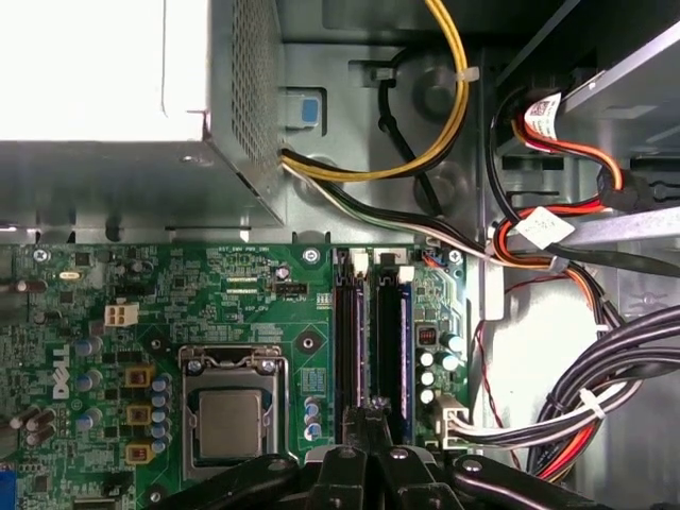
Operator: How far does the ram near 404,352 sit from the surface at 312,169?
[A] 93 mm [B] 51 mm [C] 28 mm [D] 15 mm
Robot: [A]
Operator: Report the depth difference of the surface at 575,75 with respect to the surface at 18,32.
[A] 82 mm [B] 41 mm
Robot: [A]
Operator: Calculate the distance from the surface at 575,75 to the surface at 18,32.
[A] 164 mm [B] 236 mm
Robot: [A]
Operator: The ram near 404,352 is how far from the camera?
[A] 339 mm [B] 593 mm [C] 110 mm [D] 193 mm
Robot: [D]
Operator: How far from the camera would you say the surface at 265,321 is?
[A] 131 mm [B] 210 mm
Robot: [B]
